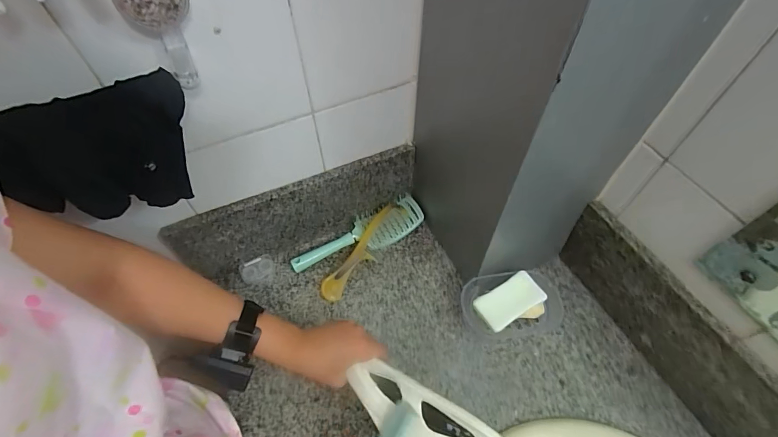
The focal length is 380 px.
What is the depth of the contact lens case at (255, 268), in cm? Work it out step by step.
Endpoints: (239, 269), (275, 269)
Physical size ≈ 6.4 cm
Size in the image = 275 - 239 = 36 px
Distance = focal length × physical size / size in the image = 380 × 6.4 / 36 = 67.6 cm
